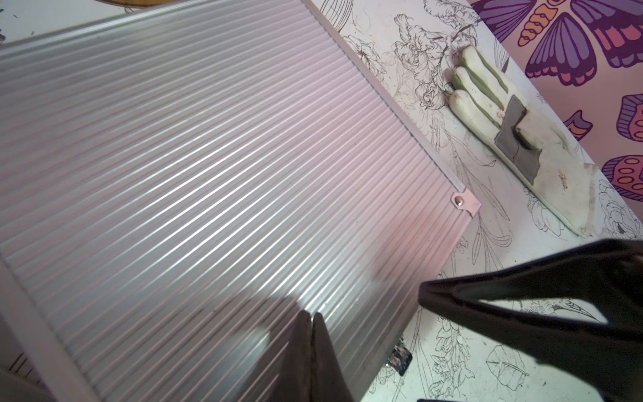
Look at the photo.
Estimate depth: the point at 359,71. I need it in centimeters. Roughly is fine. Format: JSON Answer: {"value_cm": 15}
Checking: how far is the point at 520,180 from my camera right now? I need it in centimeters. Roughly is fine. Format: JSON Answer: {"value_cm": 28}
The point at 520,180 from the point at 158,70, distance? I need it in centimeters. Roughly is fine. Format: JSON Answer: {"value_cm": 37}
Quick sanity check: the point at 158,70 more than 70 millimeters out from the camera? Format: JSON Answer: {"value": true}
